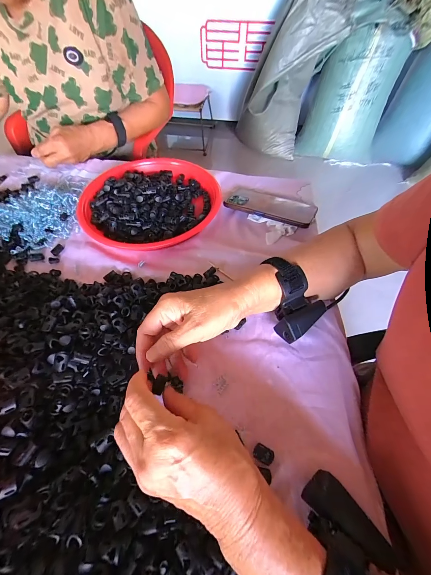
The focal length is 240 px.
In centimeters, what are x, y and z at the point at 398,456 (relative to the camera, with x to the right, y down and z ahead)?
(17.9, 16.5, 23.7)

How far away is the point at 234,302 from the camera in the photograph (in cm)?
25.9

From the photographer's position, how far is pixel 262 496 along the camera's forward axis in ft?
0.596

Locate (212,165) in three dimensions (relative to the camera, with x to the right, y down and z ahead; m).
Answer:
(-0.022, -0.940, 1.877)

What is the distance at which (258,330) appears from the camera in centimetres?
33.1

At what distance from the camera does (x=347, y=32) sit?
3.534ft

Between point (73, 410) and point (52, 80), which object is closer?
point (73, 410)

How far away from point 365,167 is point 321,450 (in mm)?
1677

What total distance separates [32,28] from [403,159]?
1662mm

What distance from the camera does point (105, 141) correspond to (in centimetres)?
57.2

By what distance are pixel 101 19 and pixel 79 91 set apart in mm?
139

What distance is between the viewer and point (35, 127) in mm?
620

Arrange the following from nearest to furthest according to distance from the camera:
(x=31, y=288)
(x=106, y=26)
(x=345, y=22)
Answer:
(x=31, y=288), (x=106, y=26), (x=345, y=22)

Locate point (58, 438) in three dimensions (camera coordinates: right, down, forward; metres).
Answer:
(-0.151, 0.145, 0.234)

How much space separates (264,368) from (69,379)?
22.1 centimetres

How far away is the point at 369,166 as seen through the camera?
1.425 metres

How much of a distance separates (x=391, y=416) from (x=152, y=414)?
9.33 inches

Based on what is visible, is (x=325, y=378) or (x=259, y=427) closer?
(x=259, y=427)

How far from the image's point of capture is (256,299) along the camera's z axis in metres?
0.280

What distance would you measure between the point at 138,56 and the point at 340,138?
1.179 m

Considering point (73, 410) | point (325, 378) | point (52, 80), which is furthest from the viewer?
point (52, 80)

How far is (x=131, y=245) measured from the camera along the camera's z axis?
382 mm
